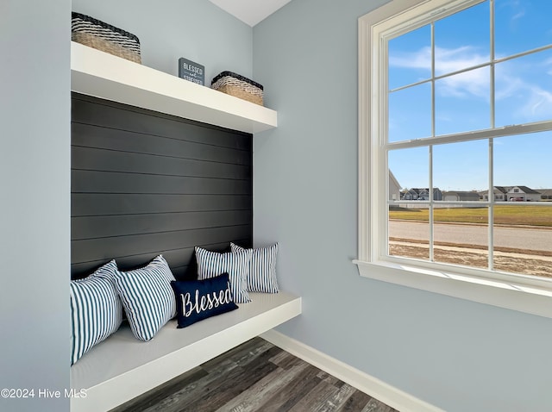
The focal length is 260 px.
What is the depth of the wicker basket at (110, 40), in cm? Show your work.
Endpoints: (71, 25), (140, 49)
True size ≈ 38.4 cm
Size in pixels = sqrt((140 - 71)^2 + (49 - 25)^2) = 73 px
Depth = focal length * true size / size in pixels = 260 * 38.4 / 73 = 136.8 cm
